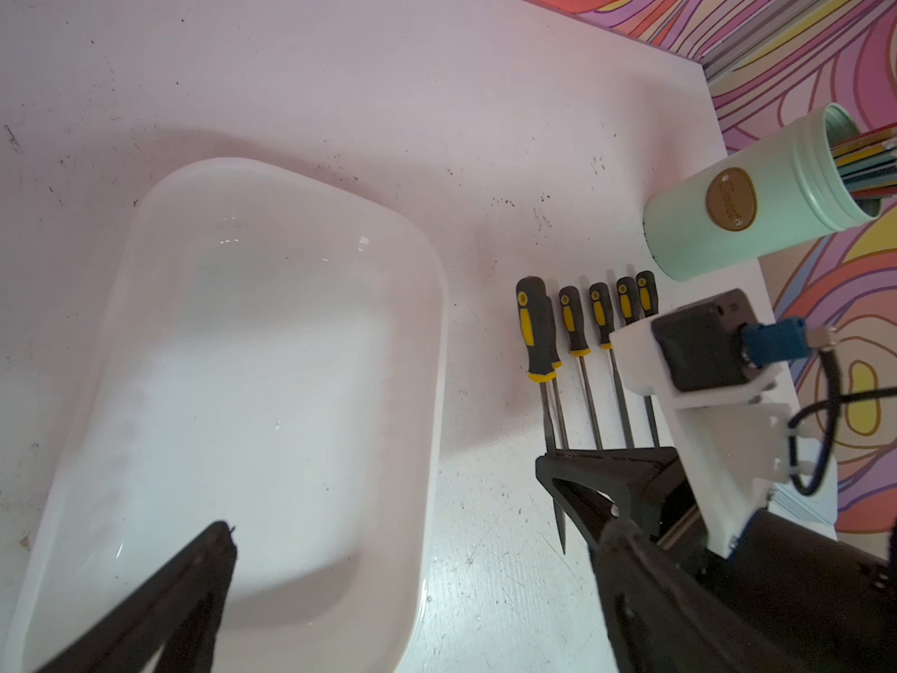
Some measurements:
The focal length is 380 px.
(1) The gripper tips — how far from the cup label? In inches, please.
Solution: 17.5 inches
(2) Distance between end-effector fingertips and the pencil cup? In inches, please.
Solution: 17.1 inches
